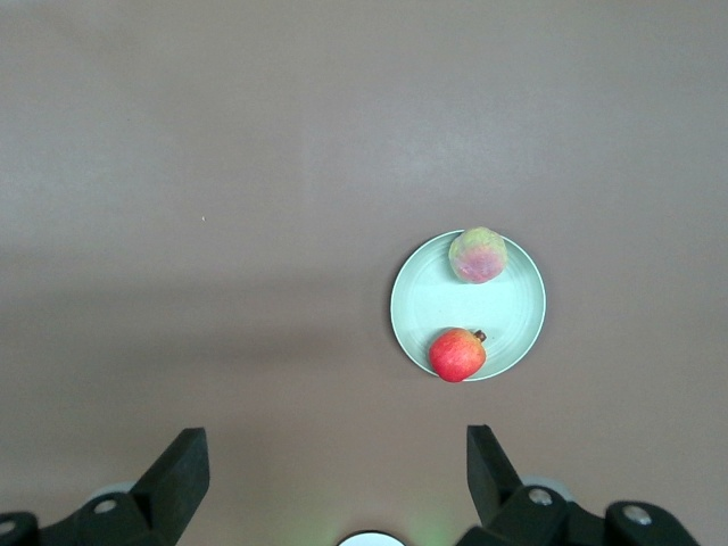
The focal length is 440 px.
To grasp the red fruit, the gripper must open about 7.9 cm.
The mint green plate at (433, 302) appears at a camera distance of 65.0 cm.
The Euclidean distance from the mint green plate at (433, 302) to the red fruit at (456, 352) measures 8.3 cm.
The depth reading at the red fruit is 60.8 cm.
